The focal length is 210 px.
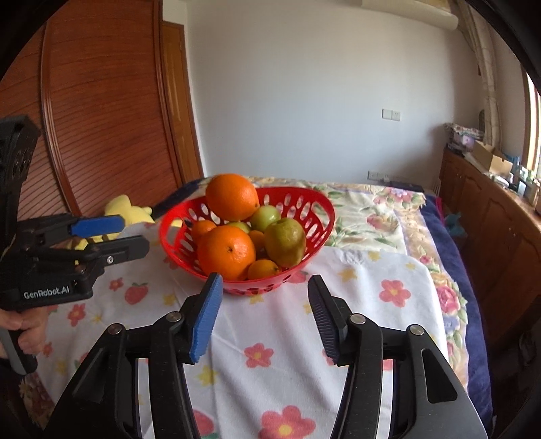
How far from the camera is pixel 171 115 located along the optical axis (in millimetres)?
1031

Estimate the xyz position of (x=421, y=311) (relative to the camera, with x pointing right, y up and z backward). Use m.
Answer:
(0.228, -0.128, -0.218)

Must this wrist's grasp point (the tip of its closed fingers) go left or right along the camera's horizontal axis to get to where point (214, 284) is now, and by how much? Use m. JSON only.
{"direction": "left", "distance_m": 0.027}

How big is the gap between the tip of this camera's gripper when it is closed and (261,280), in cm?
7.4

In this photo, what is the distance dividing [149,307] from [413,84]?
213.3 cm

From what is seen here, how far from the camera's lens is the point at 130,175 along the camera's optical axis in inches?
34.26

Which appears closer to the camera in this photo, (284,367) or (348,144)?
(284,367)

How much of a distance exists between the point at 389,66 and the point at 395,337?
199.9 centimetres

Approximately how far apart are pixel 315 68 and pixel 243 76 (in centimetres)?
67.8

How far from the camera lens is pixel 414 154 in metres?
1.472

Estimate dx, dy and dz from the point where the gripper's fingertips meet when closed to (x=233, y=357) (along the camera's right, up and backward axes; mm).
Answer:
(-39, -122, -79)

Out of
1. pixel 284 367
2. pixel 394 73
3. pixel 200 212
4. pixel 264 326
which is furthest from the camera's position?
pixel 394 73

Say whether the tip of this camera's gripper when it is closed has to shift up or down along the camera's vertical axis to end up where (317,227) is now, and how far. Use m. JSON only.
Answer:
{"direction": "up", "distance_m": 0.031}

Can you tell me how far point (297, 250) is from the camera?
0.263 m

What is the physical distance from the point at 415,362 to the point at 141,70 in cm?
130.4

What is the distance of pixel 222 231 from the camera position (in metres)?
0.258

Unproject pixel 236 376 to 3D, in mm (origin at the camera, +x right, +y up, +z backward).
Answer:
(-32, -172, -187)

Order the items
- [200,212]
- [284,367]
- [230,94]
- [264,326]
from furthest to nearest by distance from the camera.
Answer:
[230,94] > [200,212] > [264,326] > [284,367]

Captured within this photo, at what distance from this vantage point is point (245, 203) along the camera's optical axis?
0.318 meters

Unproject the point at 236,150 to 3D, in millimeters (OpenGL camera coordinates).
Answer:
(-302, 767, -2095)

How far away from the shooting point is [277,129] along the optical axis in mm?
1835

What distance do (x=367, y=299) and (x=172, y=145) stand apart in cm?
124.4

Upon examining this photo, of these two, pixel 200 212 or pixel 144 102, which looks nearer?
pixel 200 212

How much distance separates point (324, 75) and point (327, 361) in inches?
75.46

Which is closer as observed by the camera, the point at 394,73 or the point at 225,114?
the point at 394,73

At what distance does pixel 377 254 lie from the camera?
0.333 meters

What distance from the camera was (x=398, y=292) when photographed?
0.848ft
